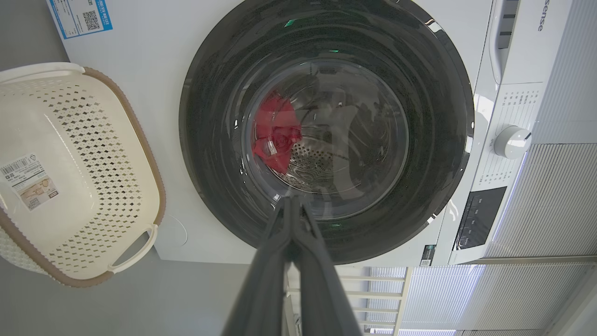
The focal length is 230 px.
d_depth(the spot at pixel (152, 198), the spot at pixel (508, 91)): 4.1 inches.
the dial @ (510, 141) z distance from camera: 13.6 inches.
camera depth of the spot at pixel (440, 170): 13.8 inches.
